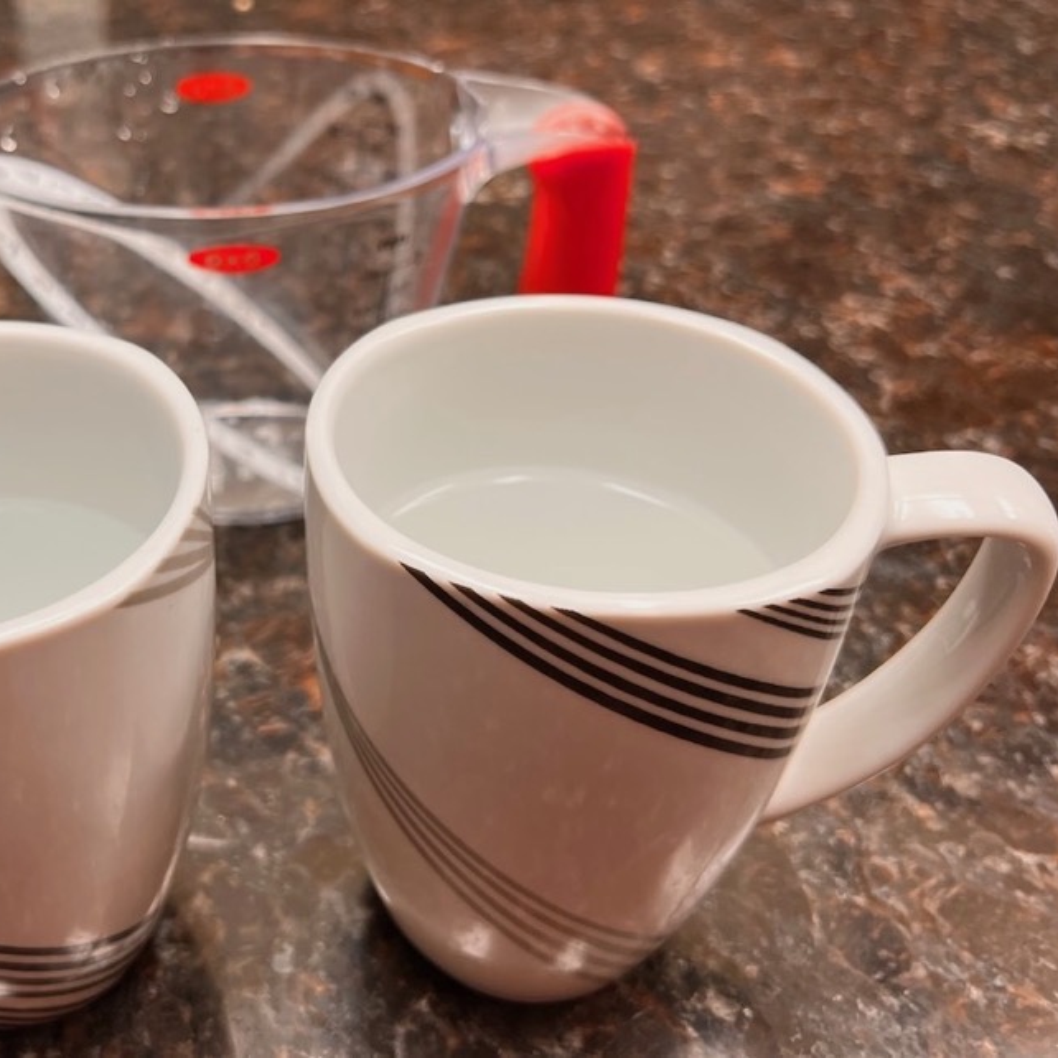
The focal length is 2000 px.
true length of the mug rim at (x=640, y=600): 87 millimeters.
